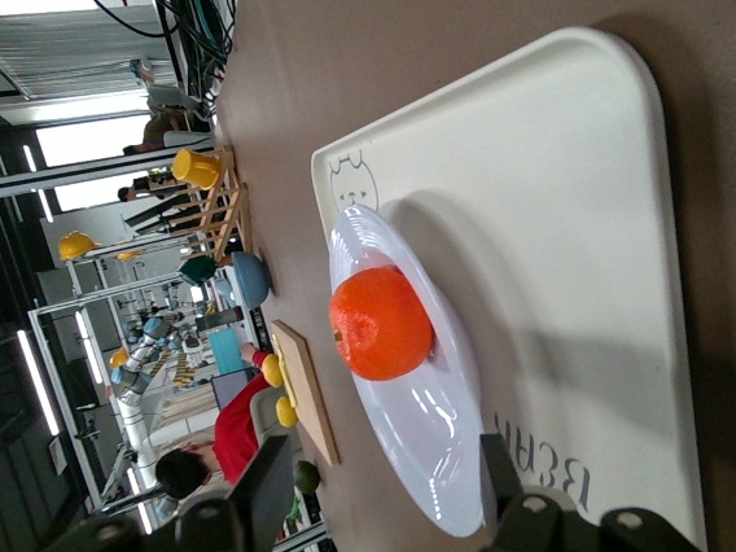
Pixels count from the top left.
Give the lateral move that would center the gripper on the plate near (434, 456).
0.024 m right.
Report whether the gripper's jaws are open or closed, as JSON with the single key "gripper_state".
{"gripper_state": "open"}
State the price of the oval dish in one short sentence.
I can't tell the price of the oval dish from a photo.
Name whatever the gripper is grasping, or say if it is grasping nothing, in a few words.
Nothing appears to be grasped
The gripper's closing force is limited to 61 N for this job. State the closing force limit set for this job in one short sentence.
The closing force limit is 61 N.
